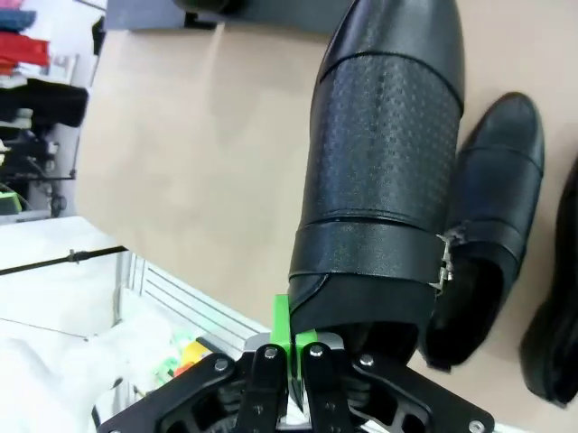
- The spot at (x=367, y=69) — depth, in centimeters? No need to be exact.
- 12 cm
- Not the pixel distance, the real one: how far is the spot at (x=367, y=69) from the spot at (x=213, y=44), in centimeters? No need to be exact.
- 37 cm
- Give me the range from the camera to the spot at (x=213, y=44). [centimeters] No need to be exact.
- 41 cm
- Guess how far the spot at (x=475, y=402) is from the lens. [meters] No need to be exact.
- 0.31 m
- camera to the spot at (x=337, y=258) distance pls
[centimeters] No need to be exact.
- 12 cm
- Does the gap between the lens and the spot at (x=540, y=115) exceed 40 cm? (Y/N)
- N
